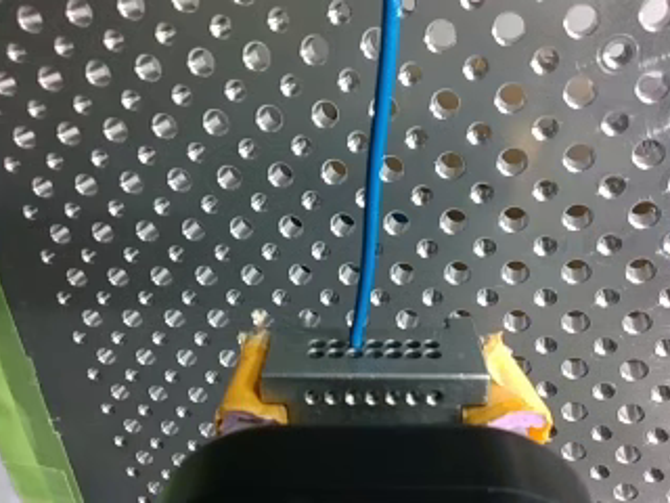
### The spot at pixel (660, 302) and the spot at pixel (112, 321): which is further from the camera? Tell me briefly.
The spot at pixel (112, 321) lies farther out.

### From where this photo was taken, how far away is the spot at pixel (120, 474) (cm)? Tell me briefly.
About 32.4 cm from the camera.

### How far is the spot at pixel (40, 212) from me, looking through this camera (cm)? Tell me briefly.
The depth is 26.2 cm.

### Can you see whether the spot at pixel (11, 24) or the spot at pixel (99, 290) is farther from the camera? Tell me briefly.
The spot at pixel (99, 290) is the farther one.

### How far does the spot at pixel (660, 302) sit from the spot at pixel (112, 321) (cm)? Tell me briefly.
Looks like 21.8 cm.

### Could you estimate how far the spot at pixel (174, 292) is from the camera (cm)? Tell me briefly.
It's roughly 26.2 cm from the lens.

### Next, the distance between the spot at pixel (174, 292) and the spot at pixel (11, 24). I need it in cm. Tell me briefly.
The distance is about 11.2 cm.

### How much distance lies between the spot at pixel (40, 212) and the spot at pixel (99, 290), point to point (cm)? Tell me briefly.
Roughly 3.9 cm.

